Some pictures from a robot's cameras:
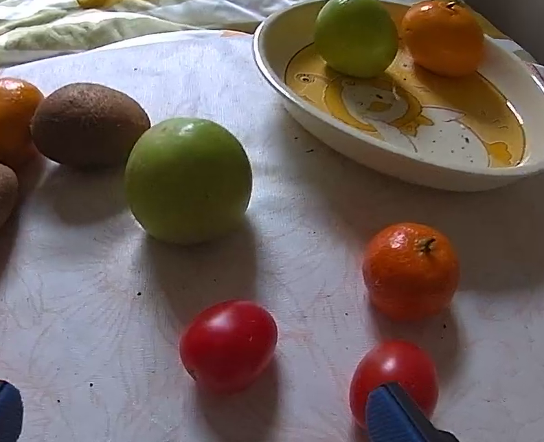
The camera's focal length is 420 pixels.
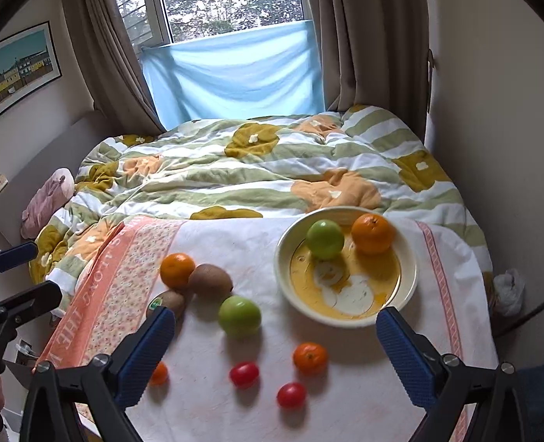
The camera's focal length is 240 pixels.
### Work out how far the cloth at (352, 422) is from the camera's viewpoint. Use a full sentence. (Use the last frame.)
The depth of the cloth at (352, 422) is 17.5 centimetres.

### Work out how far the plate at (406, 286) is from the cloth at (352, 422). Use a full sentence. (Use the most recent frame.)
Measured point to point, the plate at (406, 286) and the cloth at (352, 422) are 18.0 centimetres apart.

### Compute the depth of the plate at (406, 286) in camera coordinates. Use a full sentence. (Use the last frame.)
Relative to the camera, the plate at (406, 286) sits at a depth of 26.2 centimetres.

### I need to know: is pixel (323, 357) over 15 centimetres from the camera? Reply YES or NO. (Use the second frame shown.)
YES.

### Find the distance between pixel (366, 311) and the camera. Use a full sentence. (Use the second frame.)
The camera's distance to pixel (366, 311) comes out to 26.5 centimetres.

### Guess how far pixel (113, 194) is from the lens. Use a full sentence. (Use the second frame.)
Relative to the camera, pixel (113, 194) sits at a depth of 94.7 centimetres.

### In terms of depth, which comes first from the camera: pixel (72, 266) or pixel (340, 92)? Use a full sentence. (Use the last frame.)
Comparing pixel (72, 266) with pixel (340, 92), the nearer to the camera is pixel (72, 266).

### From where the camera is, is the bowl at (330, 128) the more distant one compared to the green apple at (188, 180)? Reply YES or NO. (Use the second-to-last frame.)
YES.

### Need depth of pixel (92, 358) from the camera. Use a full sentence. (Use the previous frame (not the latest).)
Pixel (92, 358) lies at roughly 14.3 centimetres from the camera.

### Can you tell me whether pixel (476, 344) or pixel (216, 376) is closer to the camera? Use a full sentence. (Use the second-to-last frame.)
Between pixel (476, 344) and pixel (216, 376), the one closer to the camera is pixel (216, 376).

